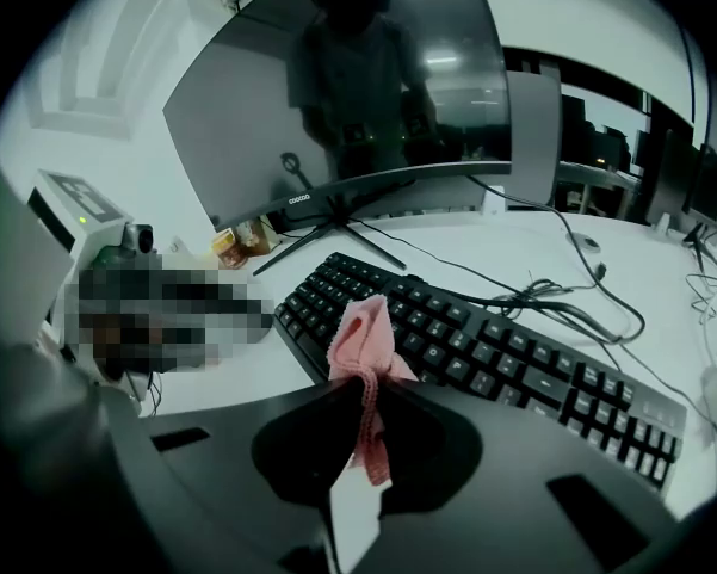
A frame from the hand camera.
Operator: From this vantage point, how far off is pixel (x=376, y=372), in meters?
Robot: Close to 0.105m.
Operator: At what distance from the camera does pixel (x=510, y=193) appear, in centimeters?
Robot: About 24.5cm.
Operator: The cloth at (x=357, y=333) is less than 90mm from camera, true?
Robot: no
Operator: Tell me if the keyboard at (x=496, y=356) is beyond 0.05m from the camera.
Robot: yes
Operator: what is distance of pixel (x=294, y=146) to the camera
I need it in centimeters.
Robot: Depth: 22.2cm.
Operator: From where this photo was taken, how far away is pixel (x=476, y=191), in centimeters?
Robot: 27.2cm.
